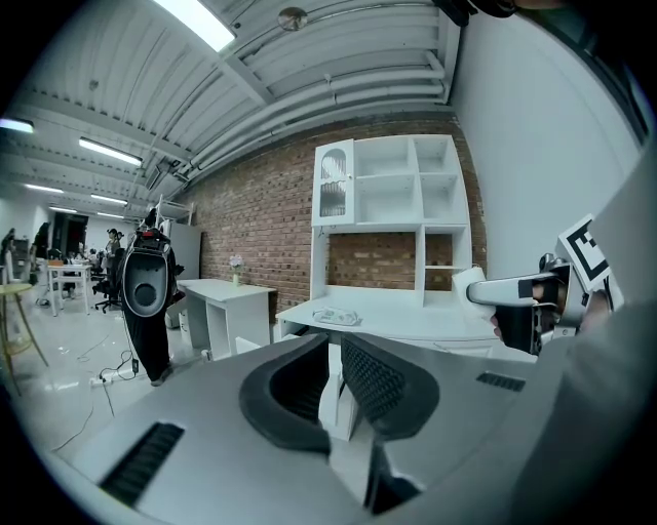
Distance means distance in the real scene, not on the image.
What distance is there between point [275, 238] and point [268, 170]?
0.86 m

Compare point [275, 238] with point [353, 197]: which one is closer to the camera?
point [353, 197]

Are the camera and point [218, 234] separated by more than 0.88 m? (yes/no)
yes

what depth is point [331, 155] at
1.00 m

Checking: how far is point [268, 170] from my camera right now?
1.62 m

